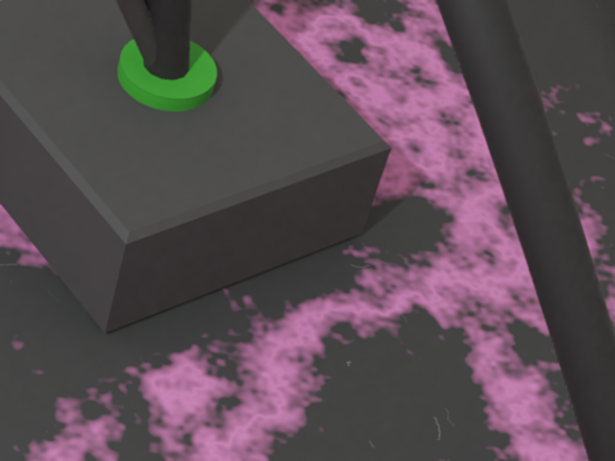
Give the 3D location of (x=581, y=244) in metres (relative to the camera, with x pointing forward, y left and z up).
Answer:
(0.445, -0.058, -0.003)

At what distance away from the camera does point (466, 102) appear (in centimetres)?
70.5

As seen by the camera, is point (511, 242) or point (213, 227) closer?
point (213, 227)

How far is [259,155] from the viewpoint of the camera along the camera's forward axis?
601 millimetres

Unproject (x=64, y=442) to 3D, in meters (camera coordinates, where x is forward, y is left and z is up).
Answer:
(0.562, 0.065, -0.057)

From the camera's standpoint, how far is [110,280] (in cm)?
57.9

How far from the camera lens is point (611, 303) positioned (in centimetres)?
65.1

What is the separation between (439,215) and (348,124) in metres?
0.06

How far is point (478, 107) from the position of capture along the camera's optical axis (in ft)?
1.42

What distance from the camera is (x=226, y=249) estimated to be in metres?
0.60

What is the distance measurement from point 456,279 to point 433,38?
11.7cm

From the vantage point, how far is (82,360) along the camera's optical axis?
23.01 inches

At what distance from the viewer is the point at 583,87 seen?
725 millimetres

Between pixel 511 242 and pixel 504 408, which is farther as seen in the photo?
pixel 511 242

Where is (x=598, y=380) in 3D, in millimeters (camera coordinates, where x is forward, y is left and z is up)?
(459, -64, -33)

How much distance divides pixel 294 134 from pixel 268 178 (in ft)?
0.07

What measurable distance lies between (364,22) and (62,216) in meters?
0.17

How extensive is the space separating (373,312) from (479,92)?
0.664 feet

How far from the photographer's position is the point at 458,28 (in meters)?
0.42

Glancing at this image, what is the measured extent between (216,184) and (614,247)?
0.15m

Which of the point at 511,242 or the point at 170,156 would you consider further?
the point at 511,242
